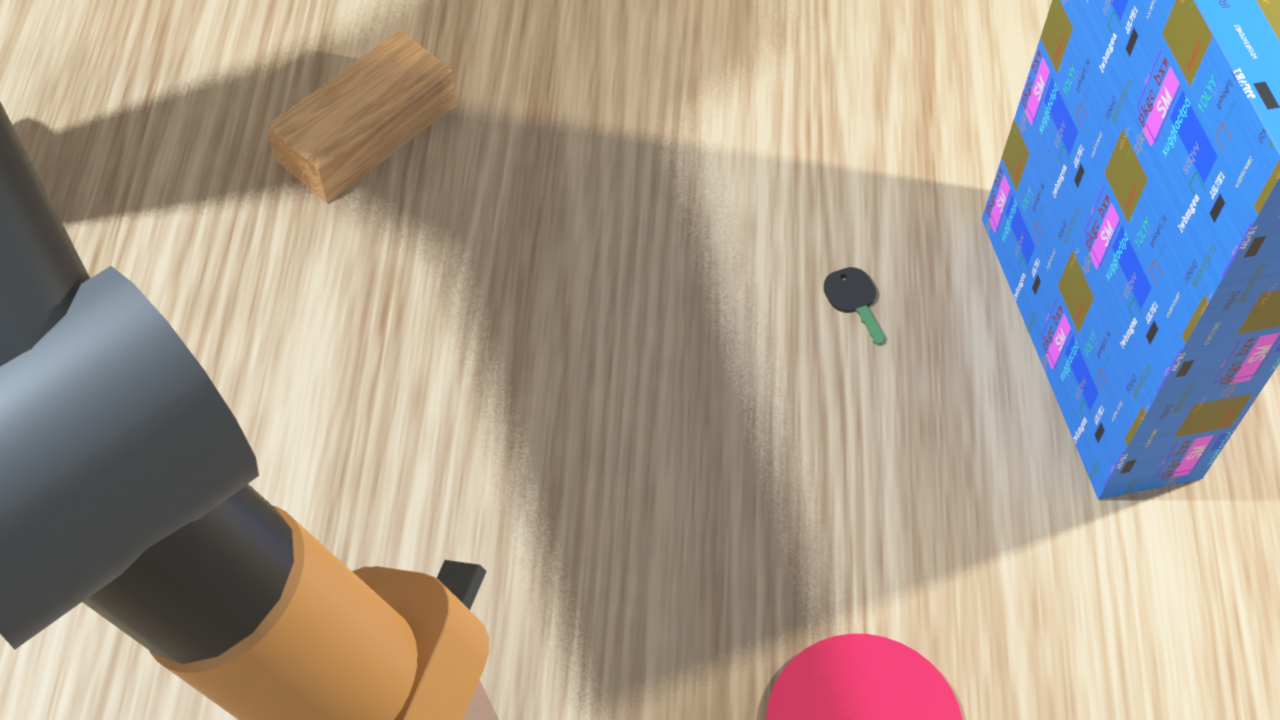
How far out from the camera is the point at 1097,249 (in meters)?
0.801

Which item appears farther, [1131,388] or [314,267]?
[314,267]

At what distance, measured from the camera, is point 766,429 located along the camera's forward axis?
0.878 m

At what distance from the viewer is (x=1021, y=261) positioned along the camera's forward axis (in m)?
0.905

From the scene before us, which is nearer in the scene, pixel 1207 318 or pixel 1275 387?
pixel 1207 318

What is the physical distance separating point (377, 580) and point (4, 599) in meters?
0.170

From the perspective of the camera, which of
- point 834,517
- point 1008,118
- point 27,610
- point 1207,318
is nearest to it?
point 27,610

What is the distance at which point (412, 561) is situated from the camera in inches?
32.79

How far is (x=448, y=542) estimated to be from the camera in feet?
2.753

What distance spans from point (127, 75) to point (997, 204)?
542 millimetres

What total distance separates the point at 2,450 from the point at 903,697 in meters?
0.516

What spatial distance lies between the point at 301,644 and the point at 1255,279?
0.442 metres

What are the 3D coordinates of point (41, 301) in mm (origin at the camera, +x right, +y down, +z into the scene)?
(-152, -15, 407)

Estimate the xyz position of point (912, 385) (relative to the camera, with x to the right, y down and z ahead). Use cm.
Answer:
(15.2, 1.4, 89.4)

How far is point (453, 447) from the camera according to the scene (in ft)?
2.851

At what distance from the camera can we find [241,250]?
0.936m

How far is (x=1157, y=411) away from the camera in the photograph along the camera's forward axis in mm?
780

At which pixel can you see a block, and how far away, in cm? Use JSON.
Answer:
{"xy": [362, 115], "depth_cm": 94.8}
